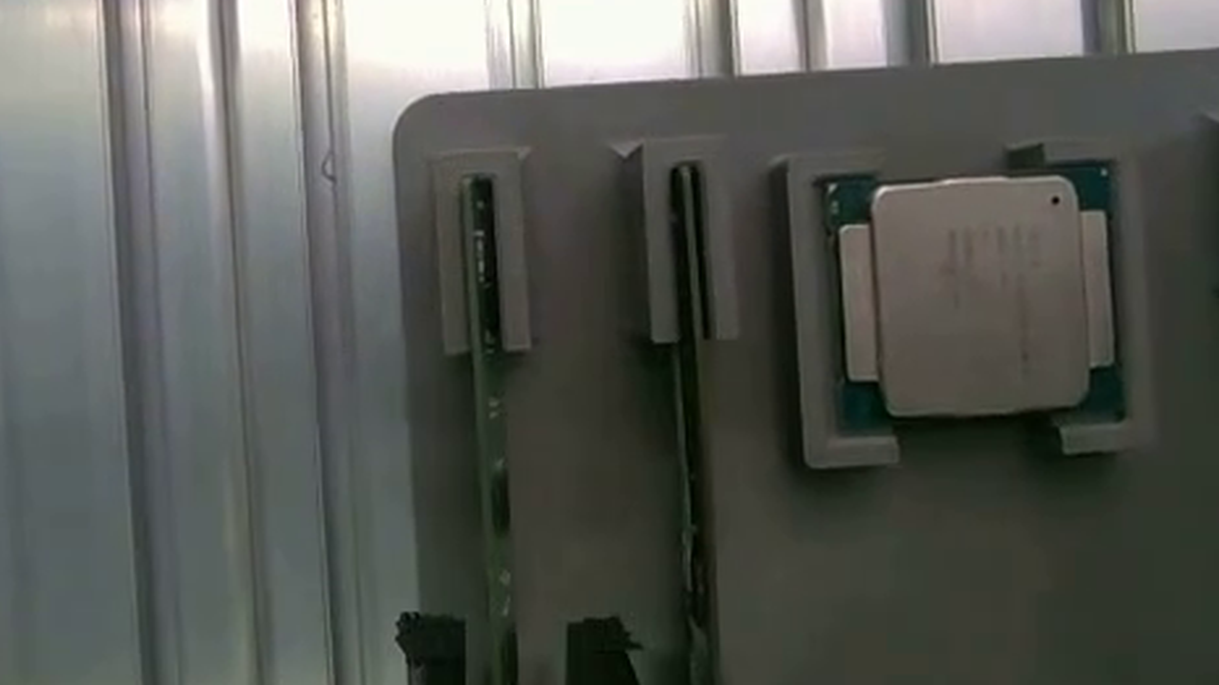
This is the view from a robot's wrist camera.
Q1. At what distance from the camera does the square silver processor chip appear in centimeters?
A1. 18.5cm.

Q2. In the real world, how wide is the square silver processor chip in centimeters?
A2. 3.8cm.

